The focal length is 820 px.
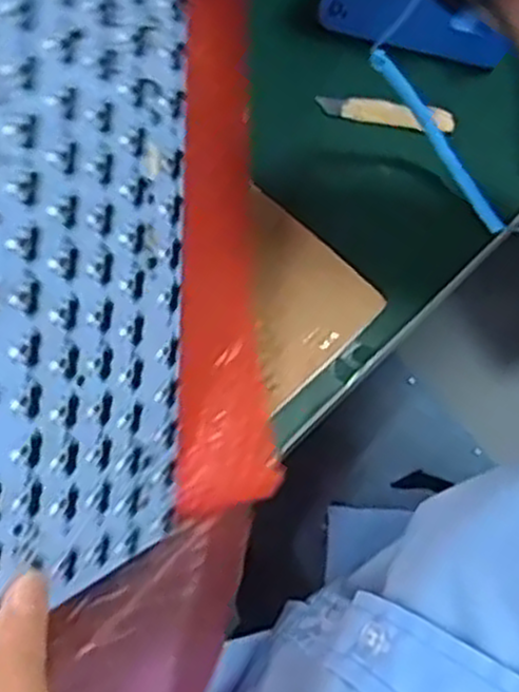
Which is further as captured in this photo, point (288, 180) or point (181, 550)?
point (288, 180)

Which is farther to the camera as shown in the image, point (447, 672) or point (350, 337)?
point (350, 337)

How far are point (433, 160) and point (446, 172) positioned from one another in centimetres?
1.2

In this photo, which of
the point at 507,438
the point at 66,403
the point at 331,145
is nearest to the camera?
the point at 66,403

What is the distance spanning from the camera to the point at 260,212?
49.1cm

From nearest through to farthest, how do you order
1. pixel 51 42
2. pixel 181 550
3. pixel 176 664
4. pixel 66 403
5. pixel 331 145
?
pixel 51 42, pixel 66 403, pixel 181 550, pixel 176 664, pixel 331 145

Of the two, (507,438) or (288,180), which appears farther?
(507,438)

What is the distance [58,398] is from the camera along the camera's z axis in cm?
30.0

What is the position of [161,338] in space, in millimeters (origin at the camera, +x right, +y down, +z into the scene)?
(-42, -4, 348)

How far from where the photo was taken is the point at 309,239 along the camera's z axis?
0.487 metres

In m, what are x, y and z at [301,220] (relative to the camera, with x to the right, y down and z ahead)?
(0.024, -0.076, 0.489)

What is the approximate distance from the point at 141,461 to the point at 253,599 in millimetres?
666

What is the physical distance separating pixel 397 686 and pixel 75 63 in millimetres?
232

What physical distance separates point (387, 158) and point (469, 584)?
311 millimetres

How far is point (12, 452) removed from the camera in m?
0.286

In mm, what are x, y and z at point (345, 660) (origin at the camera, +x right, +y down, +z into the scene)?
(29, 108, 298)

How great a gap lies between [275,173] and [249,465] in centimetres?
18.2

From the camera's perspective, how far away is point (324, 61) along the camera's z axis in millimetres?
563

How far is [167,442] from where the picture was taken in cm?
36.5

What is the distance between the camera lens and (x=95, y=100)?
11.22 inches

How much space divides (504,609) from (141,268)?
176 mm

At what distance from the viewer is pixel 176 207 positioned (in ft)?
1.109

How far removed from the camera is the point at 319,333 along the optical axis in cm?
46.0
